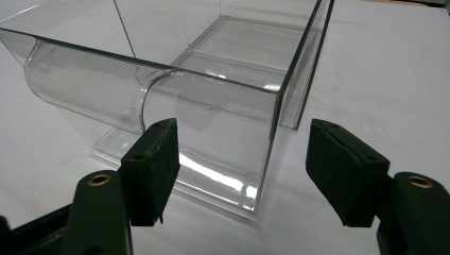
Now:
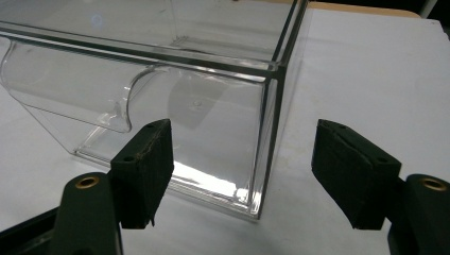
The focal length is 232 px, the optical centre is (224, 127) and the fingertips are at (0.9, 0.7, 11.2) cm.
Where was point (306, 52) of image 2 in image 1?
[329, 30]
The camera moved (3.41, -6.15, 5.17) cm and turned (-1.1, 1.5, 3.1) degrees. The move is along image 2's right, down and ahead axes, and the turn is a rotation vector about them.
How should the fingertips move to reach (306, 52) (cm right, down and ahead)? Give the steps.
Match in image 1: (329, 30)
Lens distortion: small
Corrected for the turn = (329, 30) rotated by (1.1, -1.5, -3.1) degrees = (317, 20)
Parallax in y = 20 - 52 = -32 px
Pixels from centre = 20 - 127 = -107 px
Depth = (focal length * move down - pixels from centre * move ahead) / parallax = (232 * (-6.15) - (-107) * 5.17) / (-32) = (-1426.8 - (-553.19)) / (-32) = -873.61 / (-32) = 27.3 cm
Right of the camera = (x - centre x) * depth / focal length = (306 - 224) * 27.3 / 232 = 9.6 cm
Down from the camera = (y - centre y) * depth / focal length = (52 - 127) * 27.3 / 232 = -8.8 cm
From the fingertips = (right, down, depth) - fingertips = (9.6, -8.8, 27.3) - (0.9, 0.7, 11.2) = (8.7, -9.5, 16.1) cm
Between the fingers? no
